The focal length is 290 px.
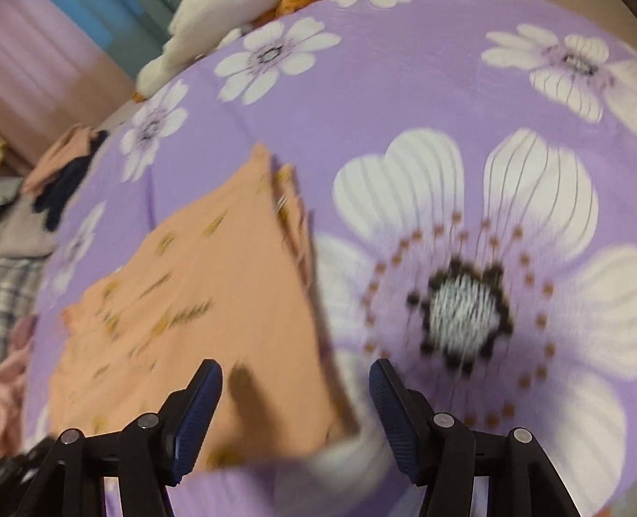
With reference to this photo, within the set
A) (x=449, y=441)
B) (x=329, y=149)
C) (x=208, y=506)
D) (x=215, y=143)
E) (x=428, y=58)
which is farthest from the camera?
(x=215, y=143)

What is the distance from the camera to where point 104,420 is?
0.500 feet

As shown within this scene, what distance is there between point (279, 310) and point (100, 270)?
0.350m

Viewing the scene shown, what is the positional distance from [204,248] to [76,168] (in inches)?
28.29

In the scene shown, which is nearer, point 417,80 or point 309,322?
point 309,322

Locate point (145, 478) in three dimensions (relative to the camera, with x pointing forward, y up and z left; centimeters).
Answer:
(4.2, -4.8, 3.9)

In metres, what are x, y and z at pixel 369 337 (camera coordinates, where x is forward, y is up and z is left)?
(0.126, -0.035, -0.023)

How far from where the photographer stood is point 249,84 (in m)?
0.391

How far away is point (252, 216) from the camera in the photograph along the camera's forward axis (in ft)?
0.625

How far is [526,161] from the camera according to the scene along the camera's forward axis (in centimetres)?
13.4

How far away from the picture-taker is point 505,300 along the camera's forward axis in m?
0.106

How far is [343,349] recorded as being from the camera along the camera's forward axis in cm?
12.7

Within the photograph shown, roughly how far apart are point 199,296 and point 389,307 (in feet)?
0.388

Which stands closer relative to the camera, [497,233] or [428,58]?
[497,233]

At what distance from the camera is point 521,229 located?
11.8 cm

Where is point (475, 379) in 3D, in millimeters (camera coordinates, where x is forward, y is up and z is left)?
(96, -46, -64)

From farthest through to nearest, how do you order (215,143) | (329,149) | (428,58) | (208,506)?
1. (215,143)
2. (428,58)
3. (329,149)
4. (208,506)

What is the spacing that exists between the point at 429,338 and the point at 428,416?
4.6 cm

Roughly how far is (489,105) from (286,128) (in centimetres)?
19.0

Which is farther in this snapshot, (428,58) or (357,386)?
(428,58)

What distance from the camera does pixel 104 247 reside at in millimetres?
370

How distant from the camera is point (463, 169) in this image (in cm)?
15.2

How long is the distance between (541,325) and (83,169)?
0.922 m
